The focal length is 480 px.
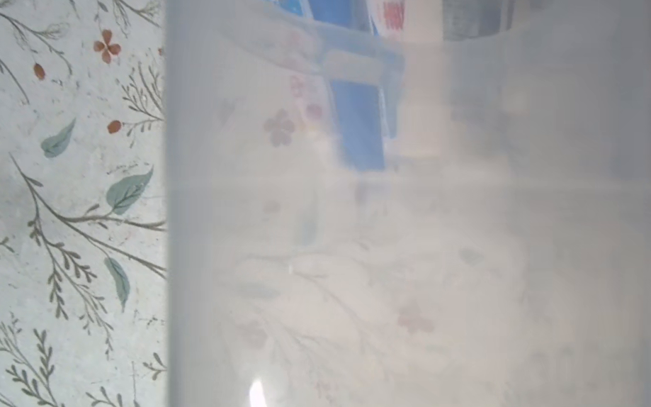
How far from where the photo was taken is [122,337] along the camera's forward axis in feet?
0.90

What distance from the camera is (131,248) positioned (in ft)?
0.87

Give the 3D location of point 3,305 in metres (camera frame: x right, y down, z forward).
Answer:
(-0.172, 0.053, 0.302)

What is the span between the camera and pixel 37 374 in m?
0.30

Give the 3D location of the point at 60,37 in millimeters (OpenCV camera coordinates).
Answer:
(-127, -77, 269)

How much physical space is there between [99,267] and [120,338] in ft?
0.12

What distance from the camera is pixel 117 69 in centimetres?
25.8

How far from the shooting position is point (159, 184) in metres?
0.26

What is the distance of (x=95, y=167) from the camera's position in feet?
0.88

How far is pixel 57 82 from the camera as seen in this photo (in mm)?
272

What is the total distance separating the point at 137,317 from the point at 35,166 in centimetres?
9.1

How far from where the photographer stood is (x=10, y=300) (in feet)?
0.98

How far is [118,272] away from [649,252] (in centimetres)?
25.5

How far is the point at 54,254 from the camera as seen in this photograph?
0.28m

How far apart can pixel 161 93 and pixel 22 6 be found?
8.7 cm

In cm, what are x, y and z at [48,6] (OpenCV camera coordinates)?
(-13.3, -9.1, 26.9)
